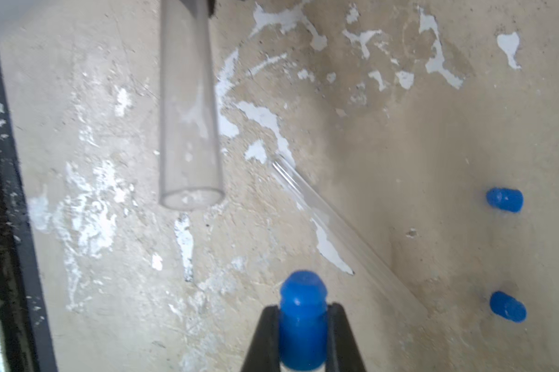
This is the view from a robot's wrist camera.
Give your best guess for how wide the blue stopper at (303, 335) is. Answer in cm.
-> 1.3 cm
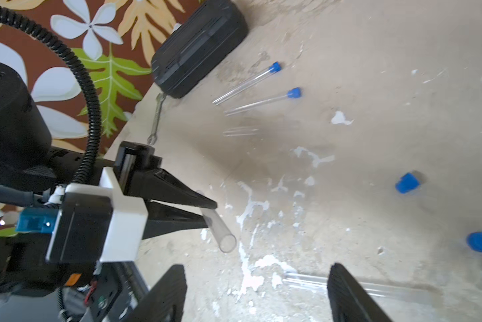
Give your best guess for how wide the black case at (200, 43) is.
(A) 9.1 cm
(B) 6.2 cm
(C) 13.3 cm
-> (C) 13.3 cm
